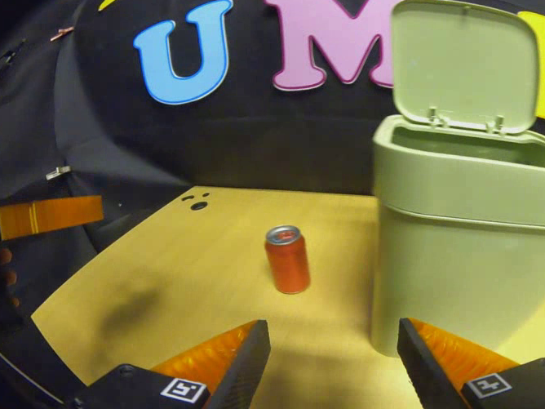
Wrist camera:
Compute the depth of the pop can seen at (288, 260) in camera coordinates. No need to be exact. 0.38m
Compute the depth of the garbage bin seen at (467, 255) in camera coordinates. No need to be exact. 0.15m
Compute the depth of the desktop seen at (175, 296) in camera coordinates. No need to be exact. 0.44m
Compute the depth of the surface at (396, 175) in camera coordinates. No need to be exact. 0.15m
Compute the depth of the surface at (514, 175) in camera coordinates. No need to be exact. 0.10m
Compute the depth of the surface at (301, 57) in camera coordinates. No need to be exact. 0.47m
